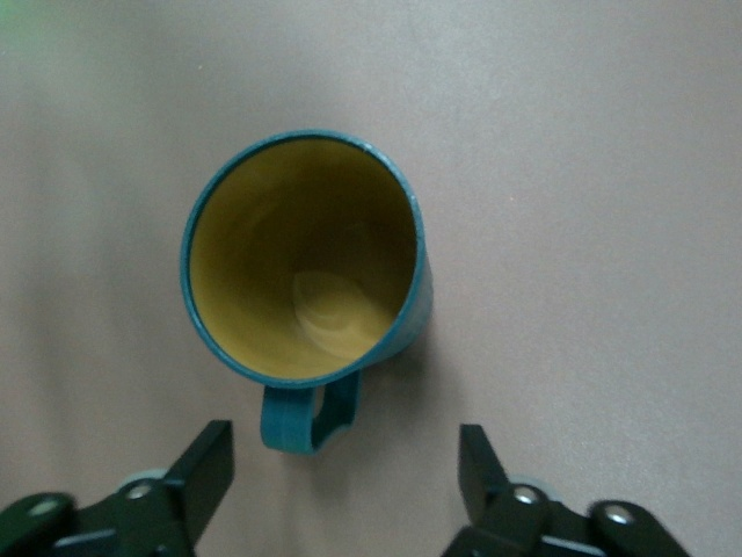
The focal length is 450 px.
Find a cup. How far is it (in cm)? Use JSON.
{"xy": [307, 283], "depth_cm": 23.6}
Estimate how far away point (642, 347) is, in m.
0.206
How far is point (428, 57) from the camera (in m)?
0.245
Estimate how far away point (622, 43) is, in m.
0.227
